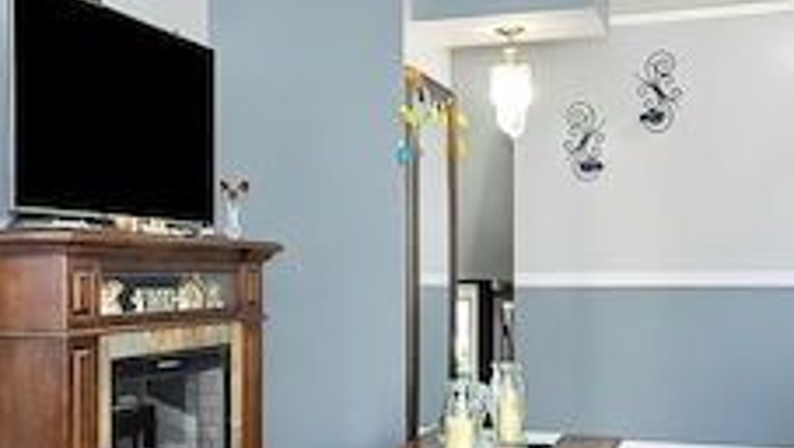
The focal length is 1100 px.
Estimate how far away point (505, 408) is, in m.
3.373
